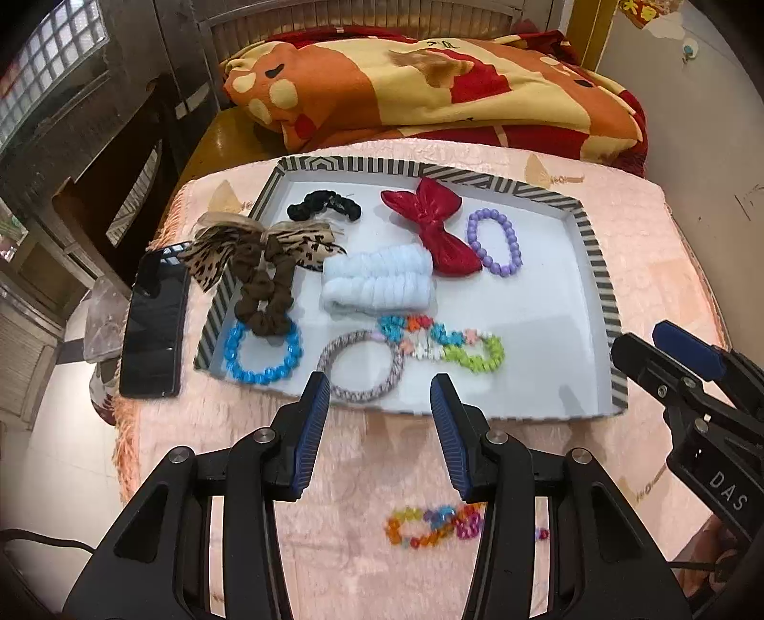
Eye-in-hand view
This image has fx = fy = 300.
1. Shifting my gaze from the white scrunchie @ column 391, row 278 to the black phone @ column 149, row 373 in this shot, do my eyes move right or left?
Left.
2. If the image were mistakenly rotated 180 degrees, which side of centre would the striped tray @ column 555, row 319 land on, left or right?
Left.
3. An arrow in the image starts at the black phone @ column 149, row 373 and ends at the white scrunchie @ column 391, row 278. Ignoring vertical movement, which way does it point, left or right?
Right.
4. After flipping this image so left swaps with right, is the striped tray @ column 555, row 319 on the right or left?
Left.
